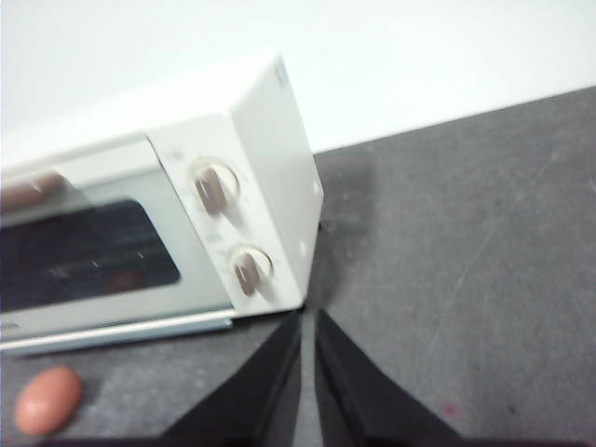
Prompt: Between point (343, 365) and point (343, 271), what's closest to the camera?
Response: point (343, 365)

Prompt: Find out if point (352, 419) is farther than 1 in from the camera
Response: yes

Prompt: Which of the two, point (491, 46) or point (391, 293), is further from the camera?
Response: point (491, 46)

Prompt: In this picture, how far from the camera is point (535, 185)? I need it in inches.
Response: 18.4 in

